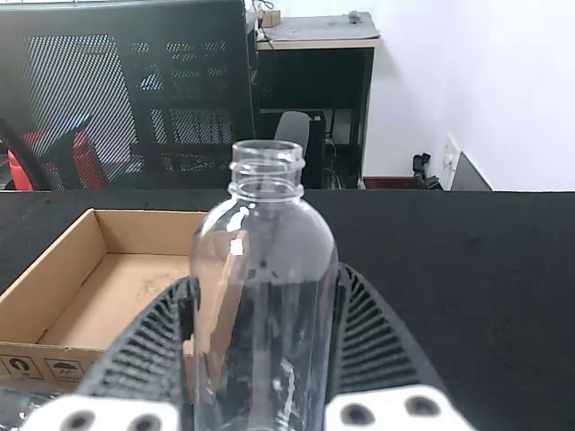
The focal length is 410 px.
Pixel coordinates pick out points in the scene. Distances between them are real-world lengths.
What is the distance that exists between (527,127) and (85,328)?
103.2 centimetres

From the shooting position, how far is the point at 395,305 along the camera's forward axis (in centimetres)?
32.5

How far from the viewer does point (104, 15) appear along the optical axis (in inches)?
21.91

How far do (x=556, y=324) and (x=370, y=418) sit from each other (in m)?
0.295

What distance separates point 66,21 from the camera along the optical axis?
560mm

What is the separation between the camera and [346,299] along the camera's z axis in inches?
4.33

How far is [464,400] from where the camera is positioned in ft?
0.839

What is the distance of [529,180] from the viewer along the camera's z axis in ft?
3.240

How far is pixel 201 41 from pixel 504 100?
87.2cm

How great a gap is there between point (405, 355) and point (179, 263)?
322mm

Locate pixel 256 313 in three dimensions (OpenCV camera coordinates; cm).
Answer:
(-0.7, 2.7, 10.7)

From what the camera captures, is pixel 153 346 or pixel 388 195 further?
pixel 388 195

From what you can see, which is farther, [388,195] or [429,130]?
[429,130]

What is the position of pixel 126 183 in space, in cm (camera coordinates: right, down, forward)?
(-27.0, -4.8, 70.7)

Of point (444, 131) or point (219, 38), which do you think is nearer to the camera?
point (219, 38)

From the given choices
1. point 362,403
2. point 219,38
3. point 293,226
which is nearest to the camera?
point 362,403

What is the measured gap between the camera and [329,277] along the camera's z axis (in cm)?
11.4

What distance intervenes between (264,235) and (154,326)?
3.6cm

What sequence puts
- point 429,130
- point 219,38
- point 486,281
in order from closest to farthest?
point 486,281 → point 219,38 → point 429,130

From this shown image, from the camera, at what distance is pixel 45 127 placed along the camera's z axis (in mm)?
652

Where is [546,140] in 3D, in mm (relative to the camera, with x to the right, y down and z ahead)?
(588, -158, 907)

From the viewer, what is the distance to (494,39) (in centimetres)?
111.6

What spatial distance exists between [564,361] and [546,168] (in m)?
0.781
